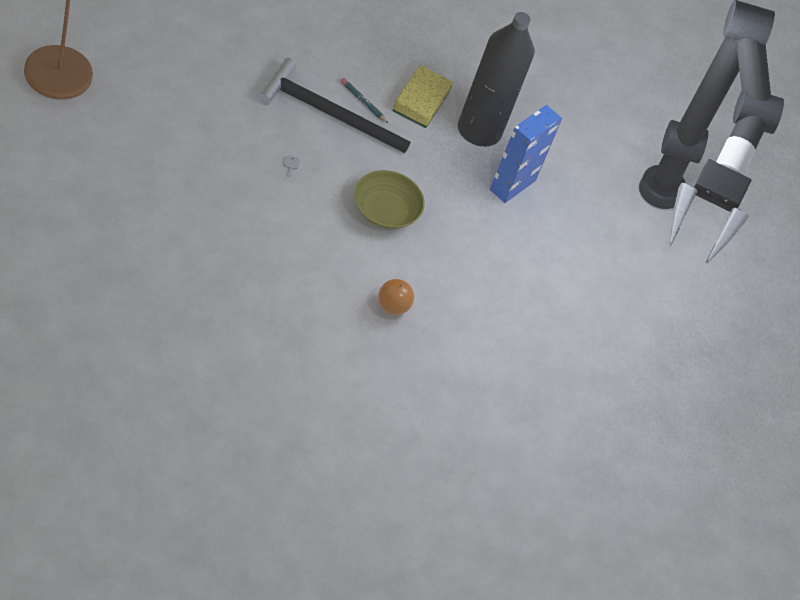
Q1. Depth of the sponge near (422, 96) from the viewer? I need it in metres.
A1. 4.52

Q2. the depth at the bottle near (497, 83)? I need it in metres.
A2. 4.38

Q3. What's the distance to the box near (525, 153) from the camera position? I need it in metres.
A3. 4.34

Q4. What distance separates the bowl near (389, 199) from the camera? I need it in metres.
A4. 4.39

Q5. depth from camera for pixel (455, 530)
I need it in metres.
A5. 4.01

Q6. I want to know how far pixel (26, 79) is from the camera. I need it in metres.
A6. 4.37

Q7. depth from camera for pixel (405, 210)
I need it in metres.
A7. 4.39

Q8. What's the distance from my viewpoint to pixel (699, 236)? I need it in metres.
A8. 4.51

